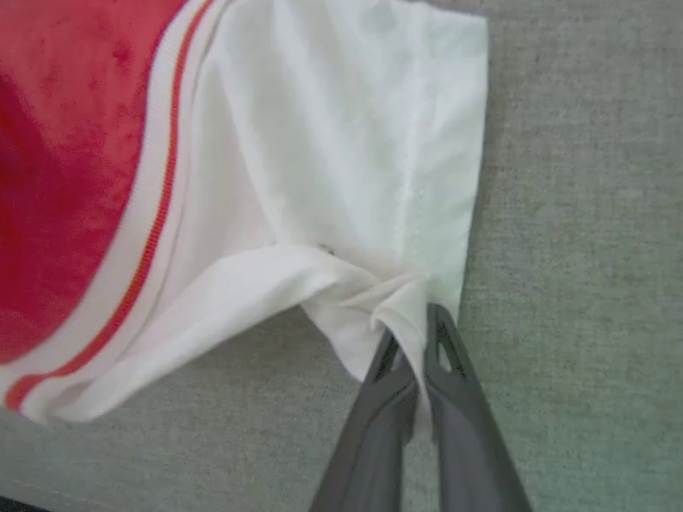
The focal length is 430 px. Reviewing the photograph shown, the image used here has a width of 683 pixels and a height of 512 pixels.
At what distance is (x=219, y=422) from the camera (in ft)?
0.494

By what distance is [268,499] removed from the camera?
14.0 cm

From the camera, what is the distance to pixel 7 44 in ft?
0.513

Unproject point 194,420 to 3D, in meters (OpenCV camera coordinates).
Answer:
(-0.049, 0.056, 0.154)

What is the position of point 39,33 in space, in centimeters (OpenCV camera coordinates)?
(-9.7, -7.2, 15.4)

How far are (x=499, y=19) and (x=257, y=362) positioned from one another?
0.417 feet

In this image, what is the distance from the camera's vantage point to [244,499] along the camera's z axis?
0.469ft

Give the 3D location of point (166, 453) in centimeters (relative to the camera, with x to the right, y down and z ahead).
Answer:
(-5.9, 6.8, 15.7)

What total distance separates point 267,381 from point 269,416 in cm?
1.1

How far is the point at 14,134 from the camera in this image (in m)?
0.160

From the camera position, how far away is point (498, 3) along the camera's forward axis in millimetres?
113

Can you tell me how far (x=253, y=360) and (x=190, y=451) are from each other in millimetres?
41

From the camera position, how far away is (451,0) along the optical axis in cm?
11.7

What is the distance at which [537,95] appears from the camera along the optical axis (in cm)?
10.9

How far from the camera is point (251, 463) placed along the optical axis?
0.145 m

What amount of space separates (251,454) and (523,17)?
157 mm
